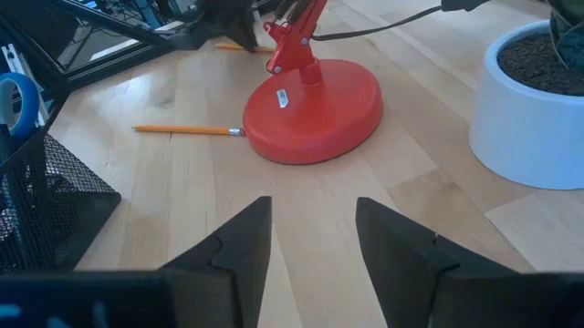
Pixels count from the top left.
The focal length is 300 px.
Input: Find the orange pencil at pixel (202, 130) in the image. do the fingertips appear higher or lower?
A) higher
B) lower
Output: B)
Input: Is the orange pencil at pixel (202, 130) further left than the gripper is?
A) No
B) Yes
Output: B)
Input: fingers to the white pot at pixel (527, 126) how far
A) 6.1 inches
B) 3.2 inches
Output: A)
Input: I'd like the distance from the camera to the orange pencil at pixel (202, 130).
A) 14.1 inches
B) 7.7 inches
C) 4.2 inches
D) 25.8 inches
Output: A)
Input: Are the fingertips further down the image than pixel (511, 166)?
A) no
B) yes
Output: B)
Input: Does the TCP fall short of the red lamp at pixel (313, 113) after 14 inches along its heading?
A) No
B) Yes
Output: A)
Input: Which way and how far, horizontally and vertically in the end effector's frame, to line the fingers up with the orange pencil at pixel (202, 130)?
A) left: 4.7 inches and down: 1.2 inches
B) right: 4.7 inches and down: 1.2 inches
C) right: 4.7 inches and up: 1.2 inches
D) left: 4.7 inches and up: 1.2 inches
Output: A)
